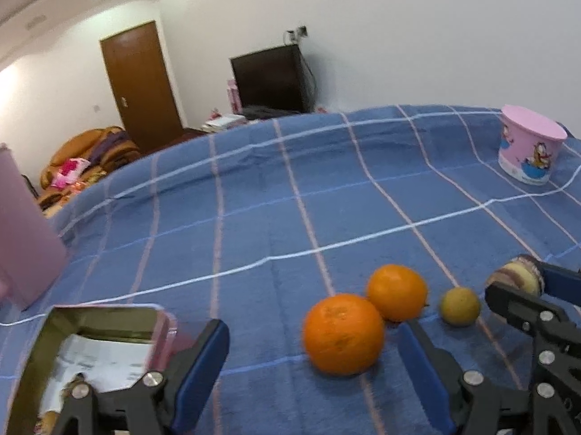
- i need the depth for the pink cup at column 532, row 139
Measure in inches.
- It's roughly 9.1in from the lens.
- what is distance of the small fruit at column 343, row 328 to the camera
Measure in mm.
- Maybe 134mm.
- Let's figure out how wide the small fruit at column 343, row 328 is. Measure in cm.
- I'd put it at 4.4cm.
